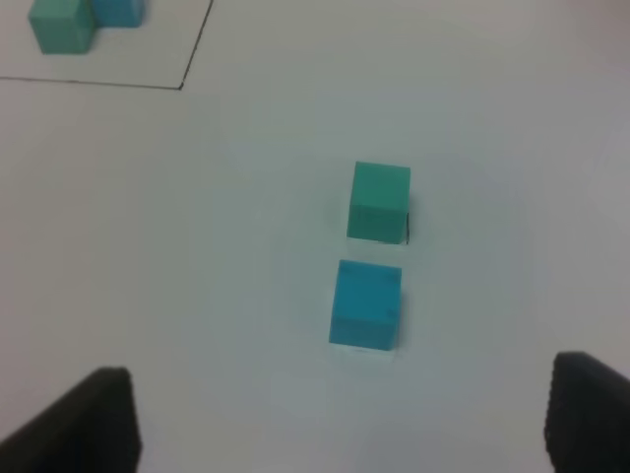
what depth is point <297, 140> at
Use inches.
The depth is 19.1 in.
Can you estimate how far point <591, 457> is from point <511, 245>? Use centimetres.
33.5 cm or so.
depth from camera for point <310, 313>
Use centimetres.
Roughly 39.0 cm.
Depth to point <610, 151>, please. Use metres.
About 0.483 m.
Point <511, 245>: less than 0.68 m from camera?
Yep.
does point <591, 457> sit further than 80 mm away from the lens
Yep.
